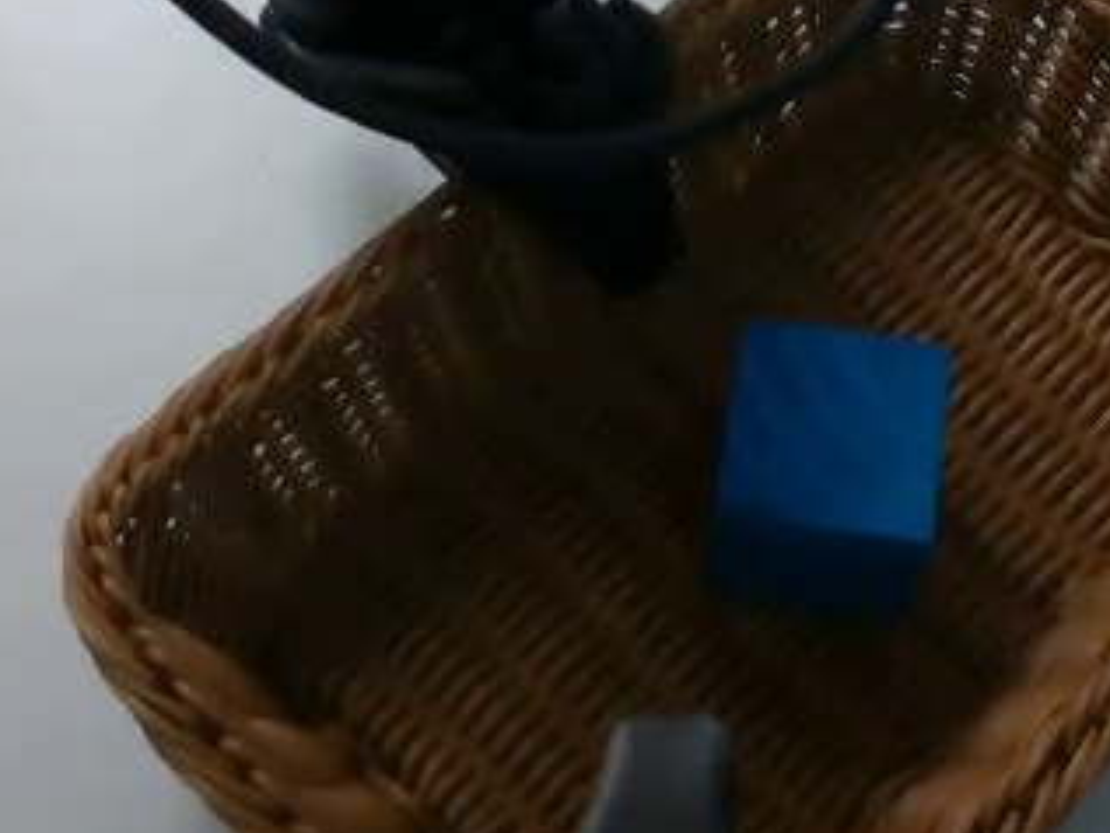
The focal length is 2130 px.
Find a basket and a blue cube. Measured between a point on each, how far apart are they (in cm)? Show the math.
Basket: pixel (383, 572), depth ≈ 52.2 cm
Blue cube: pixel (835, 439), depth ≈ 48.3 cm
Offset across the image ≈ 11.3 cm
Depth offset = 52.2 - 48.3 = 3.9 cm
Straight-line distance = √(offset across the image² + depth offset²) = √(11.3² + 3.9²) = 12.0 cm
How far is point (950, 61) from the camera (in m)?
0.58
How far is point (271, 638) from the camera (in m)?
0.51
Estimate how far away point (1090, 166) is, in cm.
56.9
